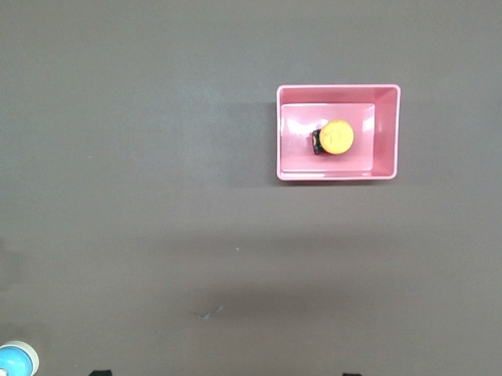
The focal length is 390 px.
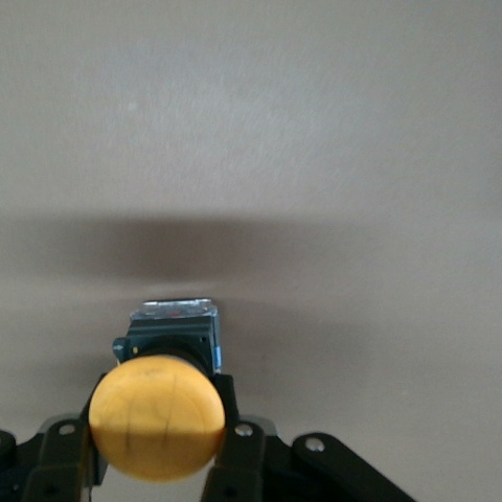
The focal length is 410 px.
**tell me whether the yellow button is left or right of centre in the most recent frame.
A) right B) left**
B)

